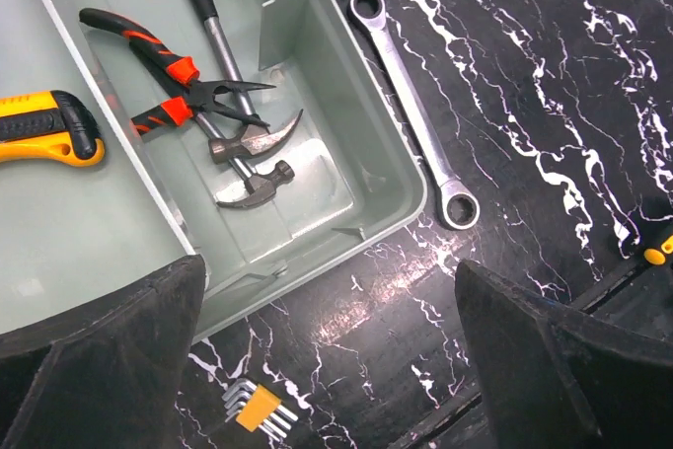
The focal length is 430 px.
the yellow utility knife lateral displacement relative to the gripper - left 14 centimetres
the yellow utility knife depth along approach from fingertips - 8 centimetres
